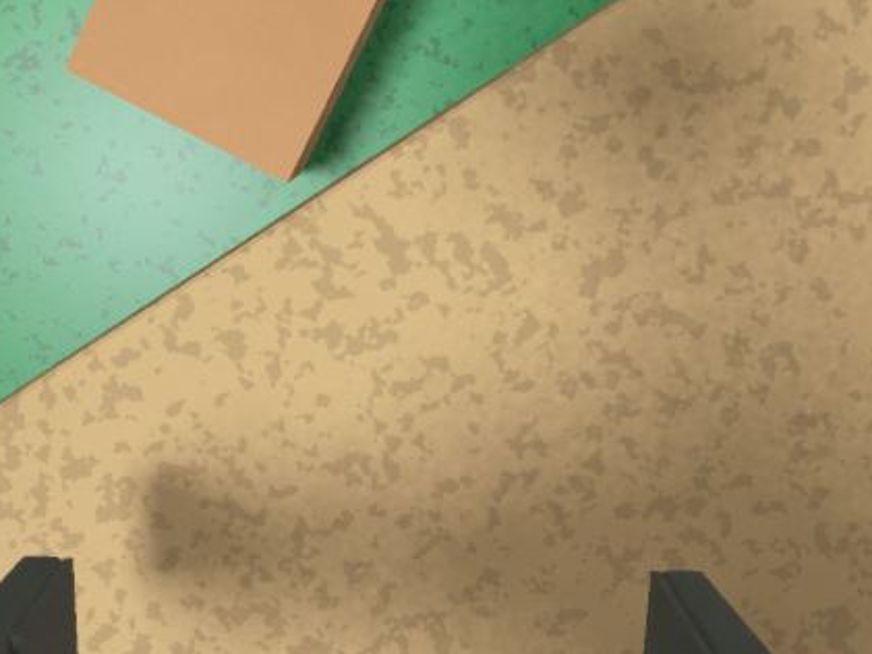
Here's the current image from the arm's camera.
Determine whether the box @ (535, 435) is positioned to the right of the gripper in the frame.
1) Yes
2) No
1
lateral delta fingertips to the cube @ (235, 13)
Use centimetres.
1.9 centimetres to the left
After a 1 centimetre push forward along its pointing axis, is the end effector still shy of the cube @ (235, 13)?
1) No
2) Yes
2
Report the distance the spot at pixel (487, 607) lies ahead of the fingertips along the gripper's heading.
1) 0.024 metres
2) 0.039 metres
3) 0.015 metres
2
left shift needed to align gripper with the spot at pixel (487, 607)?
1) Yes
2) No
2
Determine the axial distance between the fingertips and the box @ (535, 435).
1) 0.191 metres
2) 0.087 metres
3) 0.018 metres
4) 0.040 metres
4
